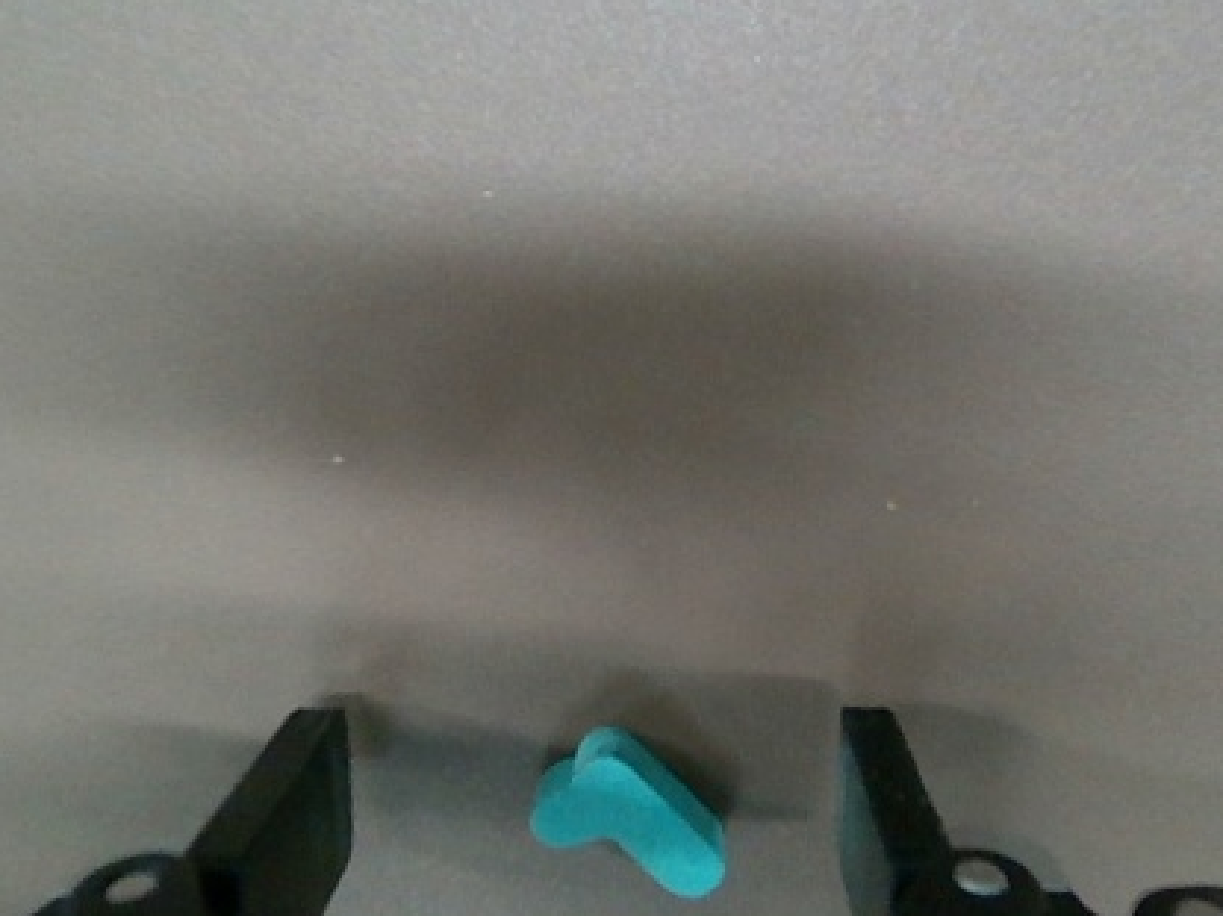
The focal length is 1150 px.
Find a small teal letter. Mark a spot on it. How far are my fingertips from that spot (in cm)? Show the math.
Where the fingertips would meet: at (591, 756), depth ≈ 16.4 cm
Small teal letter: at (632, 814), depth ≈ 15.0 cm
Forward = object depth - fingertip depth = 15.0 - 16.4 = -1.4 cm
Right of the fingertips ≈ 0.6 cm
Down from the fingertips ≈ 0.2 cm
Distance = sqrt(forward^2 + right^2 + down^2) = sqrt((-1.4)^2 + 0.6^2 + 0.2^2) = 1.5 cm
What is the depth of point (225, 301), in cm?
14.3
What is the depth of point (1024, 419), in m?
0.145
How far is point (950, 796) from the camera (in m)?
0.157
